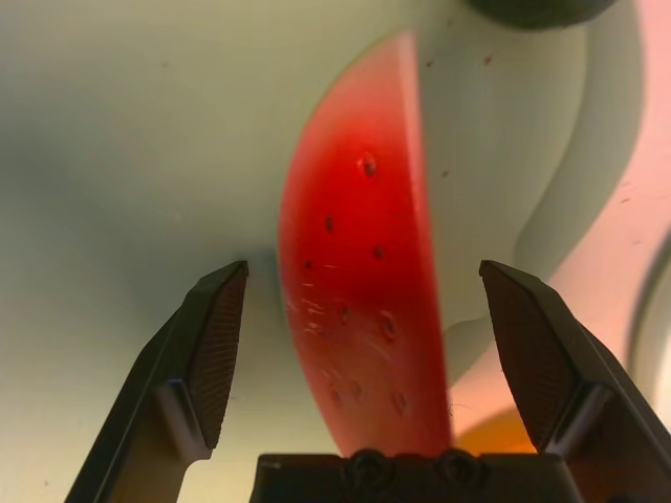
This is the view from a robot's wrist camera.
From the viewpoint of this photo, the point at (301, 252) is 12 cm away.
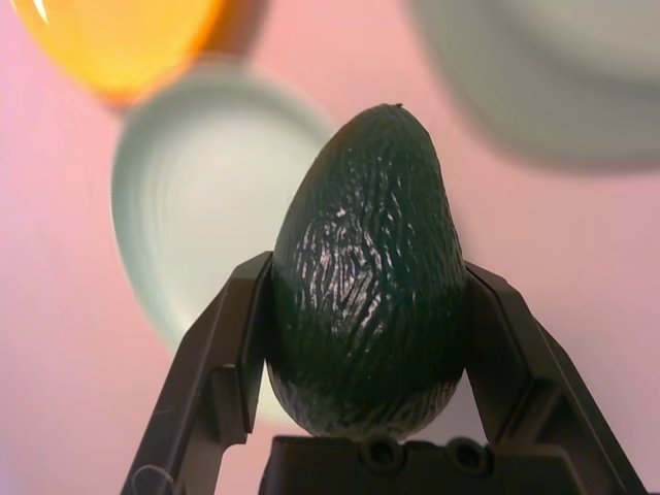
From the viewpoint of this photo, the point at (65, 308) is 37 cm away.
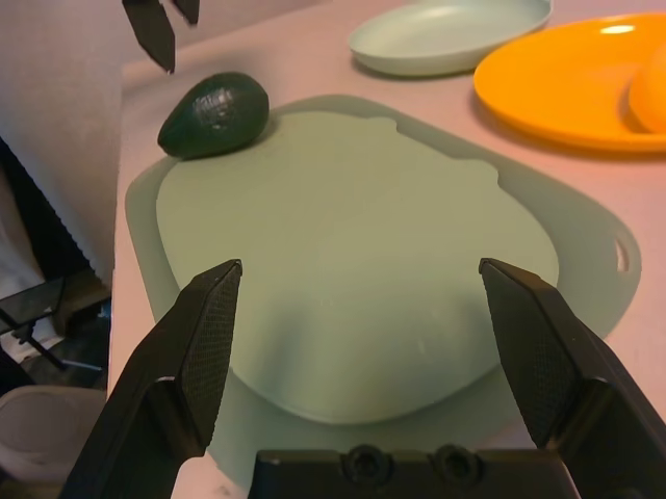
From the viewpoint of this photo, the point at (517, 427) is 14 cm away.
